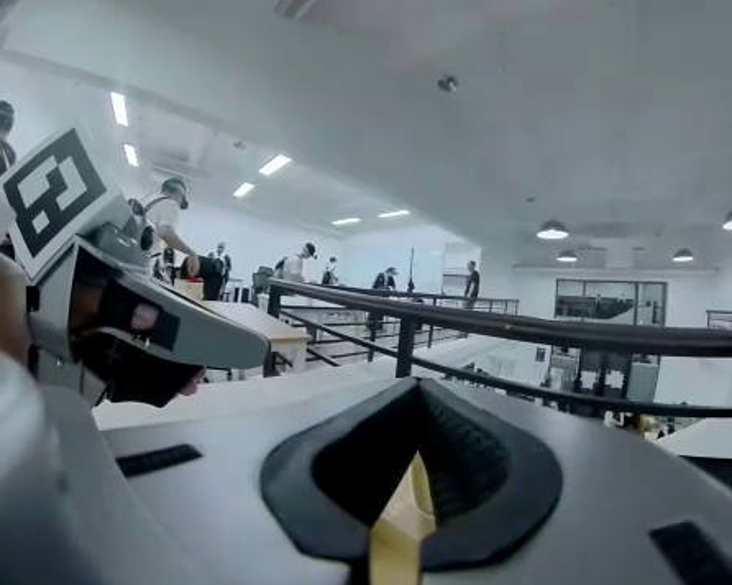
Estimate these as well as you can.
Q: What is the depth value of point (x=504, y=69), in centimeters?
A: 167.2 cm
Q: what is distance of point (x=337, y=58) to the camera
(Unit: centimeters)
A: 192.7 cm
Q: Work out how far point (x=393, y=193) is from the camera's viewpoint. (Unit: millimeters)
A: 2919 mm
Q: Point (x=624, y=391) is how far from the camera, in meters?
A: 4.166 m
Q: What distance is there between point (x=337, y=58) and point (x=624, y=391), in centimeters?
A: 896.6 cm
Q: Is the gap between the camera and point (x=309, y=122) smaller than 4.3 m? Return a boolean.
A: true
